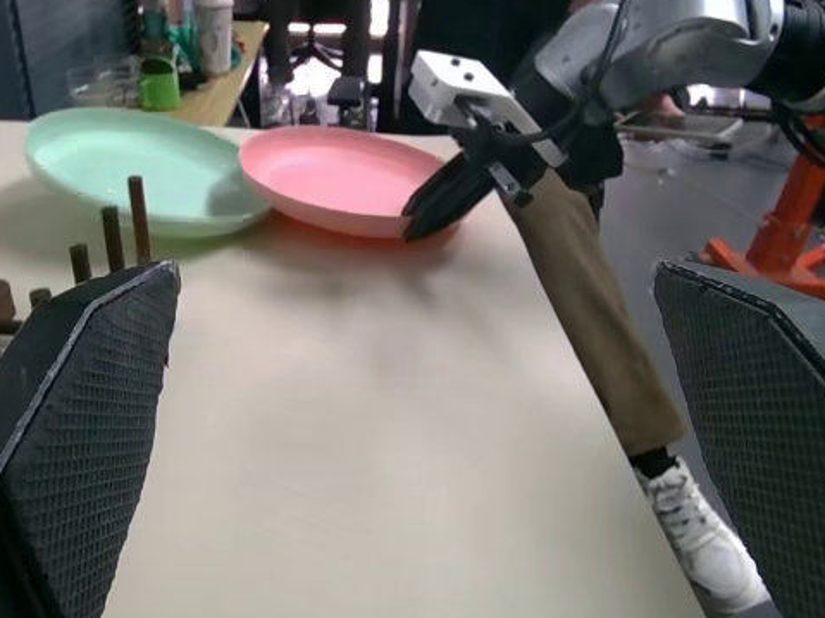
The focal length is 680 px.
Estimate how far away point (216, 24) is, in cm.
110.6
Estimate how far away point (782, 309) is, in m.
0.076
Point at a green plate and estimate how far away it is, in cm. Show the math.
Position in the image: (209, 183)
Edge pixels: (29, 129), (265, 211)
Size in the image = √((265 − 29)² + (211 − 129)²) = 250 px
Real size ≈ 20.4 cm
Distance = focal length × real size / size in the image = 680 × 20.4 / 250 = 55.5 cm
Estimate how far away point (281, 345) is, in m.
0.397
